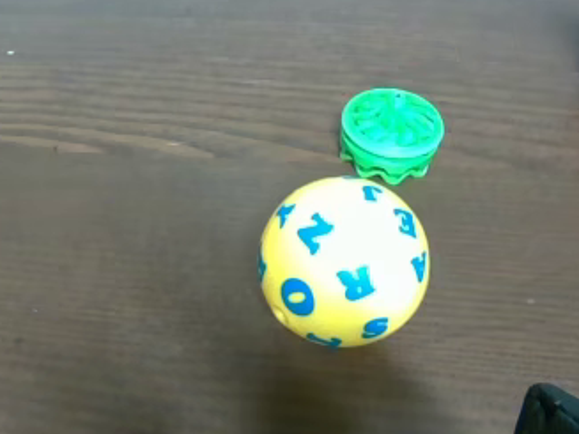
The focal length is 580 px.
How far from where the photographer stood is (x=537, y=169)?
0.319m

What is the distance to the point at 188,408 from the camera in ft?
0.726

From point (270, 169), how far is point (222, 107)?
0.059 m

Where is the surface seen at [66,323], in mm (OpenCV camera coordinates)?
(-97, 46, 241)

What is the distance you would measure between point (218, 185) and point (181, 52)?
0.410ft

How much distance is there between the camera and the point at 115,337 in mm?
239

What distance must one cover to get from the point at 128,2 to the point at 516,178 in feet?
0.966

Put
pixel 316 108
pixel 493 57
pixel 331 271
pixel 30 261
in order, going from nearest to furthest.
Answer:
pixel 331 271 < pixel 30 261 < pixel 316 108 < pixel 493 57

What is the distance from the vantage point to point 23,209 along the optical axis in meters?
0.281

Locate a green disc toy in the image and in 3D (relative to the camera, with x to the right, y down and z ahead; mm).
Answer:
(388,131), at (49, -43, 298)

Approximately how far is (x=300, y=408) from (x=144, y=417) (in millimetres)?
60

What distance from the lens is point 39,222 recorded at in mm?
276

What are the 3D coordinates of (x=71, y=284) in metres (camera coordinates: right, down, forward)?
(-0.100, 0.031, 0.254)

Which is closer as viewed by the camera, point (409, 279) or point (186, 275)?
point (409, 279)

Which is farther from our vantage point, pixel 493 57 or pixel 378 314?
pixel 493 57

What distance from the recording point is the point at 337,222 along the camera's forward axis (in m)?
0.204

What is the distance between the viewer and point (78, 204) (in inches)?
11.24

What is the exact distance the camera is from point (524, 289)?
267mm
